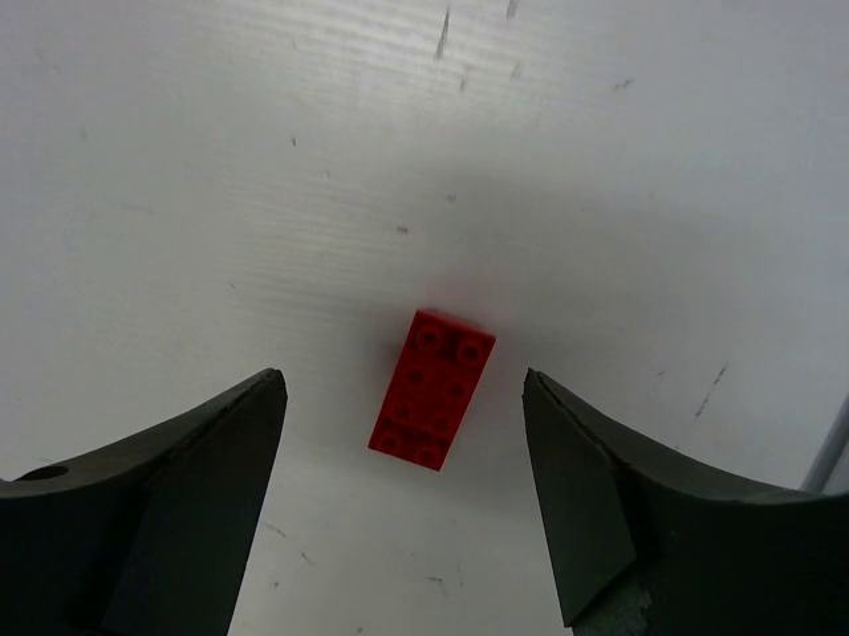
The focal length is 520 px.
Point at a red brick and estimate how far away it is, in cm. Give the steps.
Pixel: (431, 388)
Endpoints: (391, 376), (468, 404)
Span in pixels = sqrt((468 - 391)^2 + (404 - 376)^2) = 82 px
Real span: about 3.1 cm
Depth = focal length * real span / span in pixels = 520 * 3.1 / 82 = 19.7 cm
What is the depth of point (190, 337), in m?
0.220
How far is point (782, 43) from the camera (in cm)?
16.8
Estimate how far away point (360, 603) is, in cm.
26.7
